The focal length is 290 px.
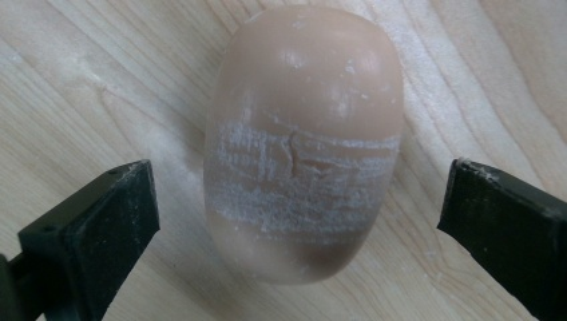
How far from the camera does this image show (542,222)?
0.194ft

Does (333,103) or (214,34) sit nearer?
(333,103)

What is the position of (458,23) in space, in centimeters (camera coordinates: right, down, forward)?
(5.4, -4.2, 8.9)

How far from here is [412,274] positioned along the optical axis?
4.97 inches

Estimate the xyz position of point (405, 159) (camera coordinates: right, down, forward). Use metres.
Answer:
(0.045, 0.000, 0.106)

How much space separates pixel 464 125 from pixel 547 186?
0.144 ft

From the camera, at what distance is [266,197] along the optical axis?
7.5 cm

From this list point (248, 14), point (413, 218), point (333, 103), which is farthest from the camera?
point (413, 218)

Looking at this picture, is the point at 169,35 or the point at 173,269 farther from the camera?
the point at 173,269

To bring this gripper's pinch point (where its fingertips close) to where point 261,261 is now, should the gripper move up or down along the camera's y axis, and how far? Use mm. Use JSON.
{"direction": "down", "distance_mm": 22}

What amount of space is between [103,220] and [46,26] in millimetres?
72

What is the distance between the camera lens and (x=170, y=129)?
0.339 ft

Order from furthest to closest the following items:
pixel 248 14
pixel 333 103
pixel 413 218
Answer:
pixel 413 218 → pixel 248 14 → pixel 333 103

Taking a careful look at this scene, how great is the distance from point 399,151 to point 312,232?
0.161 feet

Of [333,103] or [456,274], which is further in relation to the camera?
[456,274]

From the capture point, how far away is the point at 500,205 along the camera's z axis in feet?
0.22

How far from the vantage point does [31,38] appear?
3.67 inches

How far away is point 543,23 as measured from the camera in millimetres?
89

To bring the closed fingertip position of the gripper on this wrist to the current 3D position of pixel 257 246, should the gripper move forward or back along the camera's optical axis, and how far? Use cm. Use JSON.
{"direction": "back", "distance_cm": 3.2}

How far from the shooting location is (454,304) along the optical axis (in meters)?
0.13

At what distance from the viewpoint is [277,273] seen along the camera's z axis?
0.08 metres

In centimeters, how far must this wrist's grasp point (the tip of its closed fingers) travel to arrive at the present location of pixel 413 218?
4.7

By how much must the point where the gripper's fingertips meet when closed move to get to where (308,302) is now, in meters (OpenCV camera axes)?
(0.003, 0.059, 0.021)

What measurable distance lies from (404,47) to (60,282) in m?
0.11

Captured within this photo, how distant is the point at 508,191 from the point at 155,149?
4.22 inches

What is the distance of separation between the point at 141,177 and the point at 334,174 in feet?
0.17

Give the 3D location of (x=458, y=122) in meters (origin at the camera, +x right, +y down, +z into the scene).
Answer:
(0.061, -0.013, 0.101)
